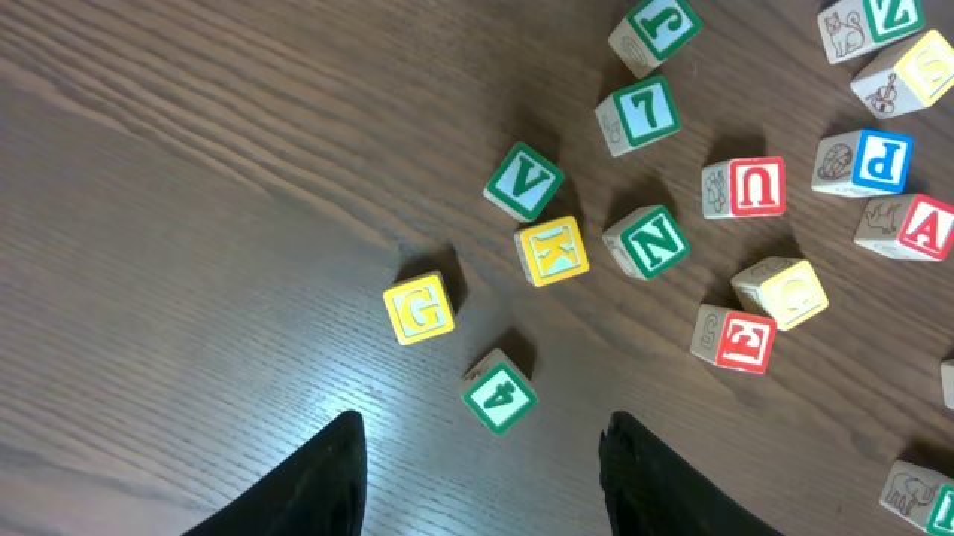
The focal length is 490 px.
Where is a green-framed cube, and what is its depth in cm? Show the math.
Position in the image: (525, 183)
Endpoints: (505, 211), (543, 157)
Apparent size = √((543 − 505)² + (211 − 157)²) = 66 px
True size ≈ 3.4 cm
Depth = focal length × true size ÷ apparent size = 490 × 3.4 ÷ 66 = 25.2 cm
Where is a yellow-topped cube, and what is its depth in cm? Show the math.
Position in the image: (415, 298)
Endpoints: (409, 279), (429, 337)
Apparent size = √((429 − 409)² + (337 − 279)²) = 61 px
True size ≈ 3.1 cm
Depth = focal length × true size ÷ apparent size = 490 × 3.1 ÷ 61 = 24.9 cm
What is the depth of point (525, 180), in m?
0.25
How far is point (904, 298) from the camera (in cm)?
29.2
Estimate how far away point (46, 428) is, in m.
0.27
